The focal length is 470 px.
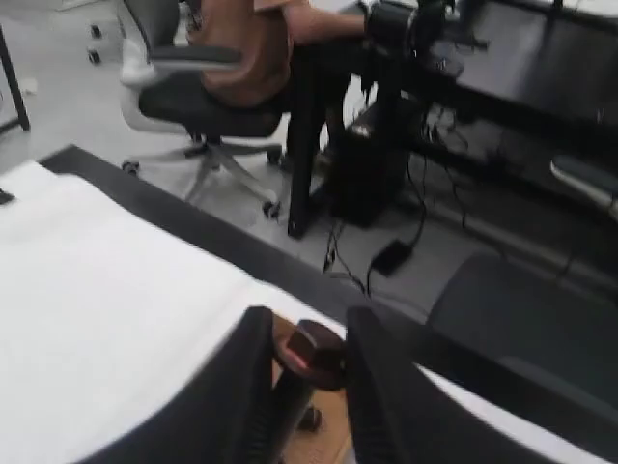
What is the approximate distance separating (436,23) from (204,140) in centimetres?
100.0

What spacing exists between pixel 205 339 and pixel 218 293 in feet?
0.22

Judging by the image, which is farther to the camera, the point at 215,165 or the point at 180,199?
the point at 215,165

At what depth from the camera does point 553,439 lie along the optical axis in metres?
0.49

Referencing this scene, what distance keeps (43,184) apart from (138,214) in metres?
0.15

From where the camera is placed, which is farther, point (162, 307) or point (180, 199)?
point (180, 199)

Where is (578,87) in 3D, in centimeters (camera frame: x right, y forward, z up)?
(67.9, 120.5, 30.9)

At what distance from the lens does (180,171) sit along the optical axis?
74.32 inches

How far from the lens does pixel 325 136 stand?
6.274ft

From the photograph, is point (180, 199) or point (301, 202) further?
point (301, 202)

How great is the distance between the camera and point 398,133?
1.74 meters

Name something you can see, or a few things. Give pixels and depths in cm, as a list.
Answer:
- held bolt (311,356): 11.1 cm

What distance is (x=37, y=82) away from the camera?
2.29 meters

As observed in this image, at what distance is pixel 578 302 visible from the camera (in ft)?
3.46

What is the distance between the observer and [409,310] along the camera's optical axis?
150.7cm

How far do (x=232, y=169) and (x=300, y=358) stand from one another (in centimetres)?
172.8

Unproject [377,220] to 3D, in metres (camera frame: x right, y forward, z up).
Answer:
(0.262, 1.829, -0.040)

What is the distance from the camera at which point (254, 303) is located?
57.0cm
